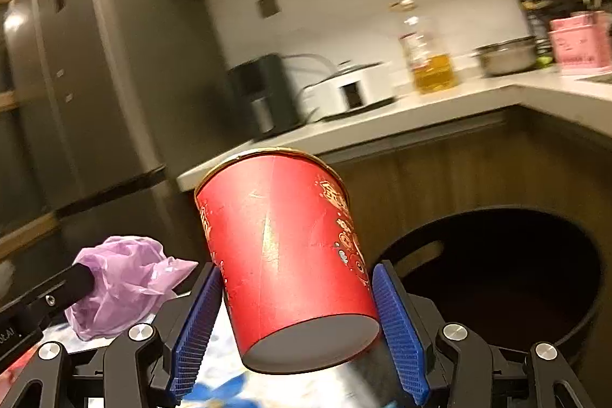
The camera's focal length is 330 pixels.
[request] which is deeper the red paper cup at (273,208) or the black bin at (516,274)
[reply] black bin
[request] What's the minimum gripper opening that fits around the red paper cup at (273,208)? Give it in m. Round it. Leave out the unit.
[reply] 0.05
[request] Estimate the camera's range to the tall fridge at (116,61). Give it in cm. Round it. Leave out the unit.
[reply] 81
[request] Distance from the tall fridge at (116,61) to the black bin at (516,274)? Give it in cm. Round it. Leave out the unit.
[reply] 104
